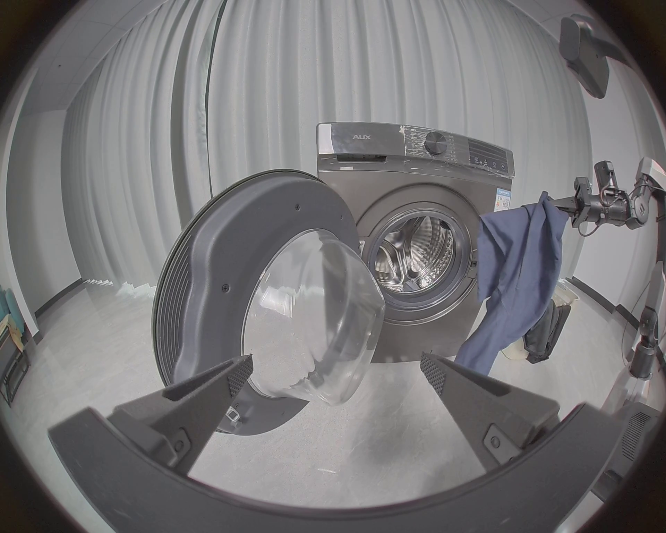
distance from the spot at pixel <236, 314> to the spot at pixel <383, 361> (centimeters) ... 69.1
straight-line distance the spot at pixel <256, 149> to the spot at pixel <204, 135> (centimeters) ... 34.8
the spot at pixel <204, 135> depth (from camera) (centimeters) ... 75.2
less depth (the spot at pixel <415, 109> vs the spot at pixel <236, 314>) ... spot at pixel <236, 314>
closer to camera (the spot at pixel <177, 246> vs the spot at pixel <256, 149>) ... spot at pixel <177, 246>
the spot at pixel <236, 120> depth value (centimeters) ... 74.8
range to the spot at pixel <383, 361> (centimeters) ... 68.0
